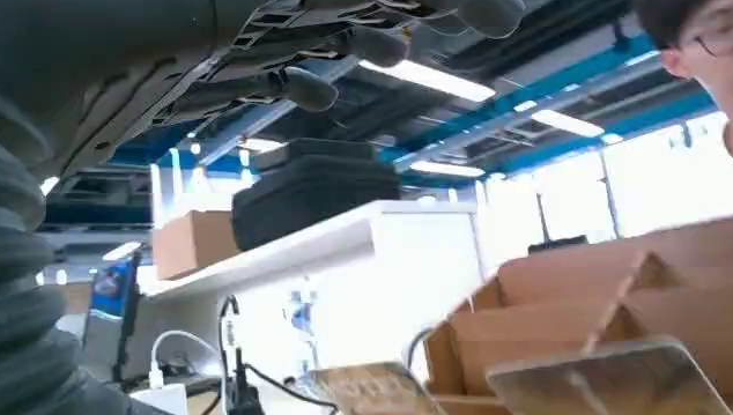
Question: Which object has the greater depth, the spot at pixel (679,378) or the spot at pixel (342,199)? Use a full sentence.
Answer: In terms of distance to the camera, between the spot at pixel (679,378) and the spot at pixel (342,199) the larger belongs to the spot at pixel (342,199).

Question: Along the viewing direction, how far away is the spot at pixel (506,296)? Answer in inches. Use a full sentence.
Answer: The estimated depth of the spot at pixel (506,296) from the camera is 11.9 inches.

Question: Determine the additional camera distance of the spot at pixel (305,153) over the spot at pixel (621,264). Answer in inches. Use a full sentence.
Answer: From the camera, the spot at pixel (305,153) is more distant than the spot at pixel (621,264) by 22.6 inches.

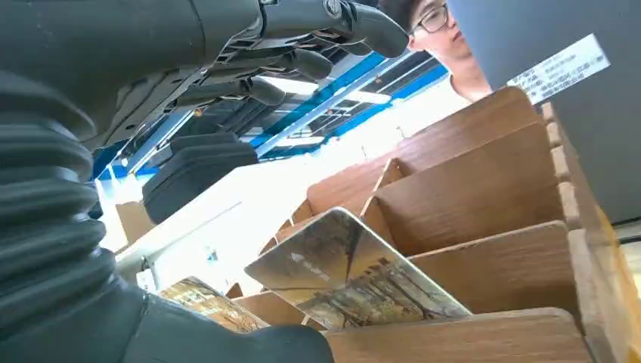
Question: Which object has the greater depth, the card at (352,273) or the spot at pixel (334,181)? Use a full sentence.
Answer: In terms of distance to the camera, between the card at (352,273) and the spot at pixel (334,181) the larger belongs to the spot at pixel (334,181).

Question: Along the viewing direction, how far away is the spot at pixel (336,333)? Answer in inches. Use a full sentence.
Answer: The estimated depth of the spot at pixel (336,333) from the camera is 4.5 inches.

